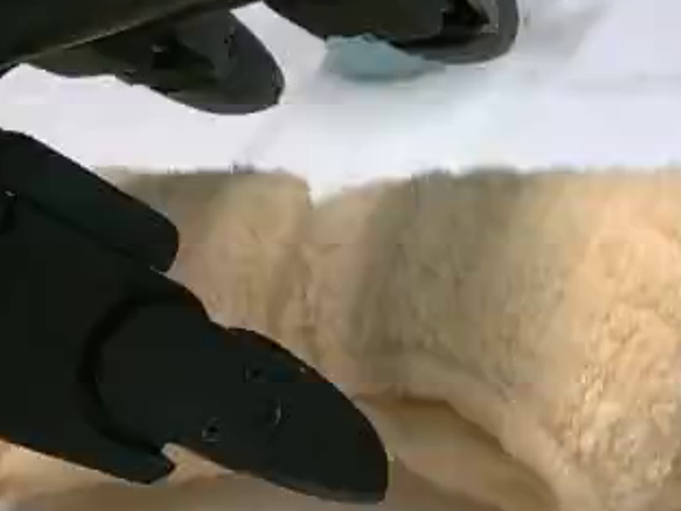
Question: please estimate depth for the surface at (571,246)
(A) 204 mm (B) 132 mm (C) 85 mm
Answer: B

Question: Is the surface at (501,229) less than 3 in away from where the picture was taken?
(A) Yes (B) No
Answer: B

